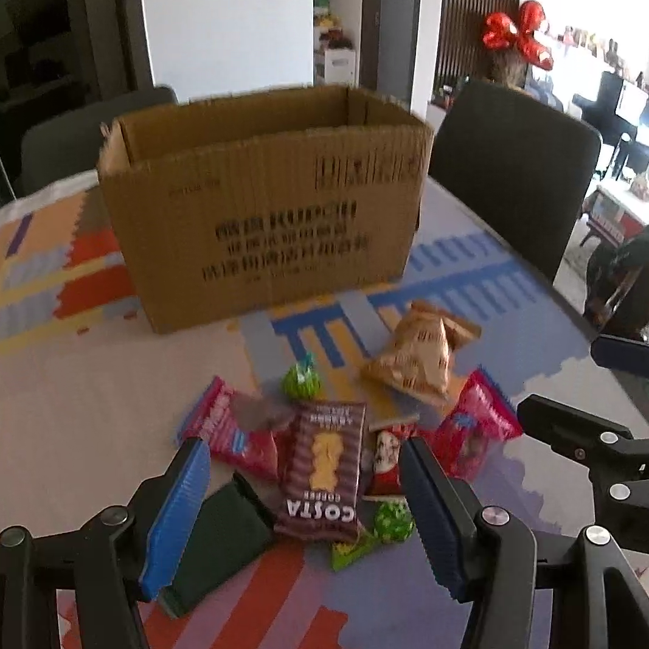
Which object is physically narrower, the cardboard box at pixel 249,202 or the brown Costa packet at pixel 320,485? brown Costa packet
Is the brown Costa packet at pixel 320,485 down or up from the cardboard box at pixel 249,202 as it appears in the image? down
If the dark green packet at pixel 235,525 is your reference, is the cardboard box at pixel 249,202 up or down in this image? up
